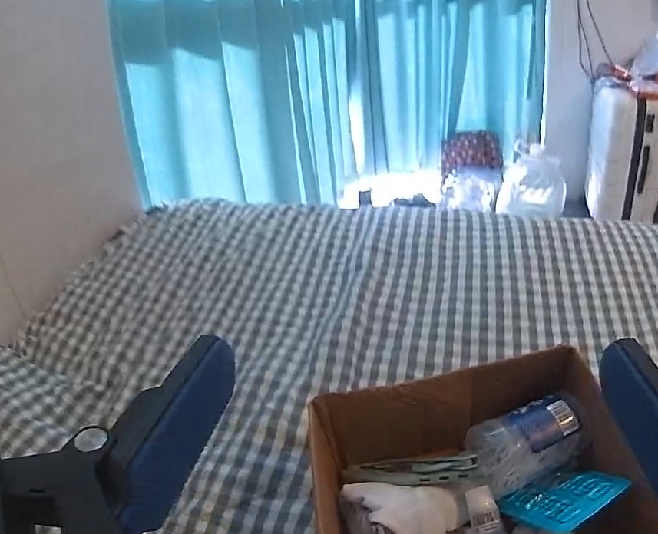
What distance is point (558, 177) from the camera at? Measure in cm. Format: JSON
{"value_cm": 157.3}
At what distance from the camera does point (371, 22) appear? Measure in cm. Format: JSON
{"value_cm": 203.7}
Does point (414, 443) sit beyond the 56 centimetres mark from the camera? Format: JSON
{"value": false}
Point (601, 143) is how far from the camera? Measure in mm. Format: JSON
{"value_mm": 1697}
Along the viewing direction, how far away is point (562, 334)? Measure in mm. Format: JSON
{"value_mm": 477}
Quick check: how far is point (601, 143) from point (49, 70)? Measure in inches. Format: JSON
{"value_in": 76.7}
